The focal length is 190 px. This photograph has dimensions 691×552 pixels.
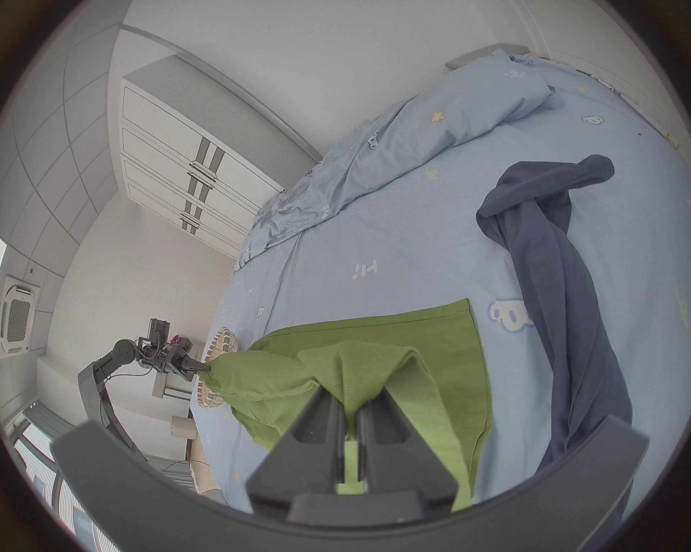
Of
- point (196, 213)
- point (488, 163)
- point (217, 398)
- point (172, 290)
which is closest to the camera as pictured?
point (488, 163)

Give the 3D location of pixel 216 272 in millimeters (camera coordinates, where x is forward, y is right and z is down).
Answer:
(2376, -1854, -60)

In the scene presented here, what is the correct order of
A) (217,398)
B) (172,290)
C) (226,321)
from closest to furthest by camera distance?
(217,398) < (226,321) < (172,290)

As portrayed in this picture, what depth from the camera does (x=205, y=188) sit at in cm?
119.7

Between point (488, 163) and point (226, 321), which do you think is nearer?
point (488, 163)

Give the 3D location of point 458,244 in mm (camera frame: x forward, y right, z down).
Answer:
(223, 151, -42)

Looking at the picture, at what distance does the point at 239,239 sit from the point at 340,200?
176.6 centimetres

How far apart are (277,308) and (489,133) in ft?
2.101

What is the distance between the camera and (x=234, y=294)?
35.99 inches

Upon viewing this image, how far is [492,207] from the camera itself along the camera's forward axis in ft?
0.524

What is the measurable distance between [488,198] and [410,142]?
0.267 m

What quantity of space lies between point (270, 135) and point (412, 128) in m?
1.273

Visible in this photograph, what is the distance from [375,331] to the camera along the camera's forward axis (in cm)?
24.7

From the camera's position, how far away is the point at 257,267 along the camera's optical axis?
817mm

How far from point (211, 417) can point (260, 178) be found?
133.2cm

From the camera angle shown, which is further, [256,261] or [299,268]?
[256,261]

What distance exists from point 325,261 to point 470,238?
297 millimetres

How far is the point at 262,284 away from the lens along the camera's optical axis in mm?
655

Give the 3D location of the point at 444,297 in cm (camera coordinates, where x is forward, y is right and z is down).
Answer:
(20.8, 12.0, 2.4)

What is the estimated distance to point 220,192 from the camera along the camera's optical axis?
4.035ft

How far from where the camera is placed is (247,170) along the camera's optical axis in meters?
1.040

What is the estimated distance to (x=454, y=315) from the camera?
187mm
